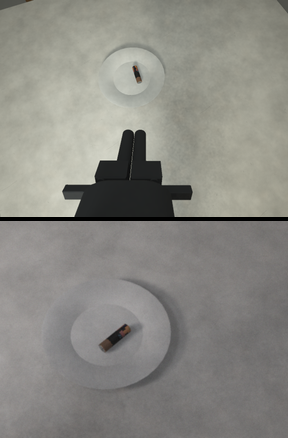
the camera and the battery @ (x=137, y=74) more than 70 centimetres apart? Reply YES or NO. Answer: NO
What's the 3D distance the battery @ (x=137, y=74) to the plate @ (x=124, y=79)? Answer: 4.0 centimetres
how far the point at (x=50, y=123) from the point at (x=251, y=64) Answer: 58.0 centimetres
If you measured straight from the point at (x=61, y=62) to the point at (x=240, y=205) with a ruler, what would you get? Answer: 59.2 centimetres
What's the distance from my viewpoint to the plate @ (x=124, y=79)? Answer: 43.2 centimetres
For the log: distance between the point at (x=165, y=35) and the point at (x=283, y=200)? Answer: 51.0 centimetres
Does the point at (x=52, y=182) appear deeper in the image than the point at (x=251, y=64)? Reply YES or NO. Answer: NO
